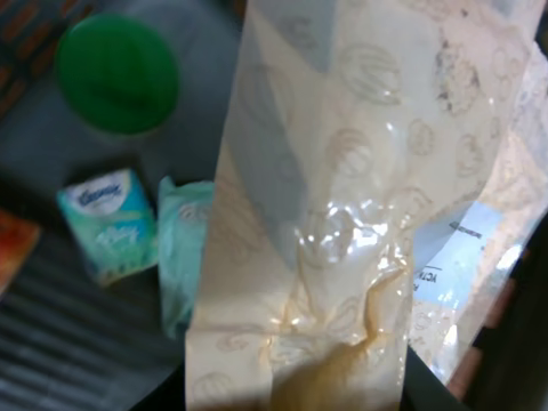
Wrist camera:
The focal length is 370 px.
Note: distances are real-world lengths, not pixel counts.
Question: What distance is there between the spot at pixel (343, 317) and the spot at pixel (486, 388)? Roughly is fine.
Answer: 0.13 meters

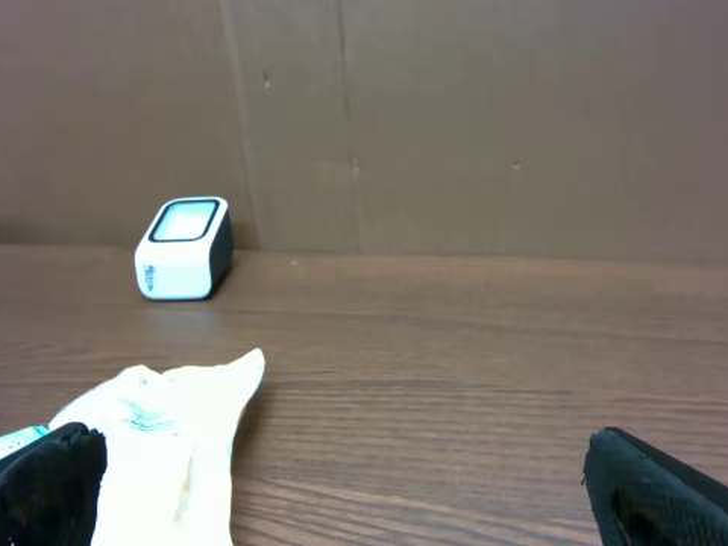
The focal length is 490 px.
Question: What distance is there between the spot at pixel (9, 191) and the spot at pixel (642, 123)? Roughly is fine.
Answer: 0.90 meters

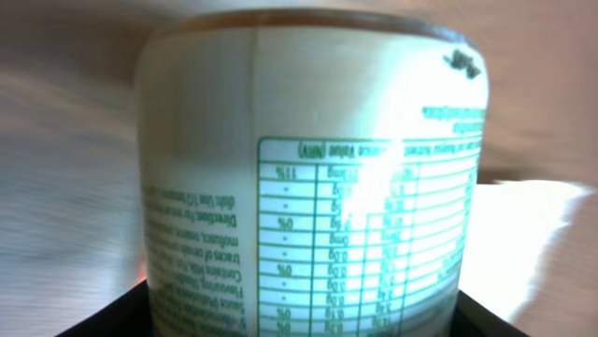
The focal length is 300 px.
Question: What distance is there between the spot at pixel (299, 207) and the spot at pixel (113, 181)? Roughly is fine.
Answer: 0.12 meters

